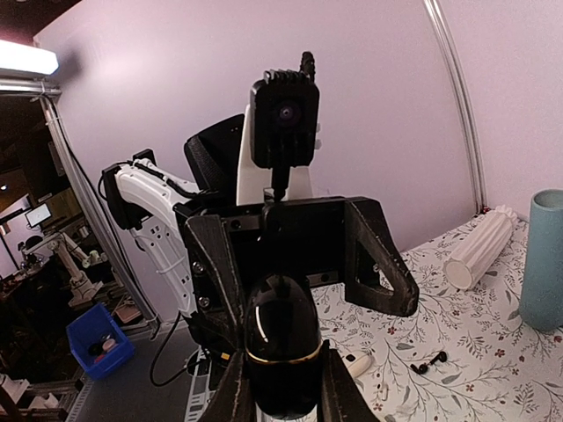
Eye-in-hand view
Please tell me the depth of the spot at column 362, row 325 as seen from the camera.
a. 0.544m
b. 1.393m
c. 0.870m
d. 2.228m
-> a
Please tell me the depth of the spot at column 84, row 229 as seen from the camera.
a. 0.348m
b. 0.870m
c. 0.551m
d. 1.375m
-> b
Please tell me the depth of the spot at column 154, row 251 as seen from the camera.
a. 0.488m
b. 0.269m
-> a
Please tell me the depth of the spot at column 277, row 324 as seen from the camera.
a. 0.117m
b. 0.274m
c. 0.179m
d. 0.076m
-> d
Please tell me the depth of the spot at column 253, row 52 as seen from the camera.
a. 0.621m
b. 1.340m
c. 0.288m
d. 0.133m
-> a
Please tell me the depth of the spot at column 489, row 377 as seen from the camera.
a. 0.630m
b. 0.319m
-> b
